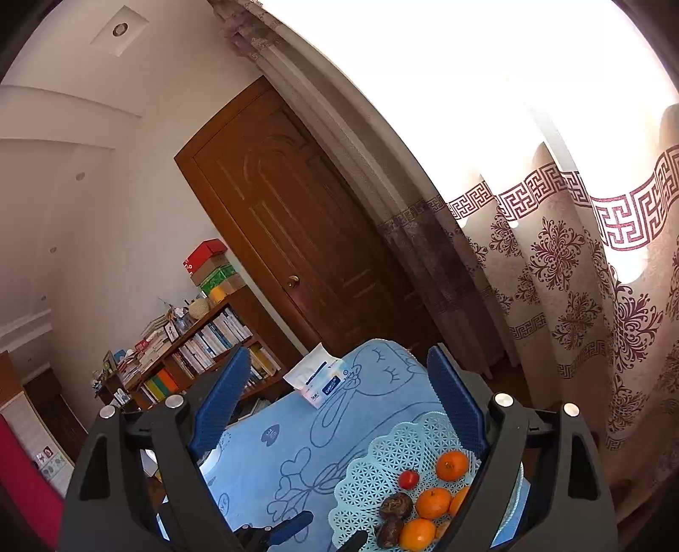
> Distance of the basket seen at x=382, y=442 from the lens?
Roughly 0.29m
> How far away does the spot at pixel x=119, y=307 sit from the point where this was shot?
Roughly 1.67m
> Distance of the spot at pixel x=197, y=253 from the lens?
Roughly 1.34m
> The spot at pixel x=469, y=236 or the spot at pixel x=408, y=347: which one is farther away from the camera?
The spot at pixel x=408, y=347
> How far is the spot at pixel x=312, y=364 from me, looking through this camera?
Roughly 0.59m
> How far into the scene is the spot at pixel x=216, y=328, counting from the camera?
Roughly 1.42m
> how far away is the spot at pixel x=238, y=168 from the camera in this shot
Roughly 1.37m
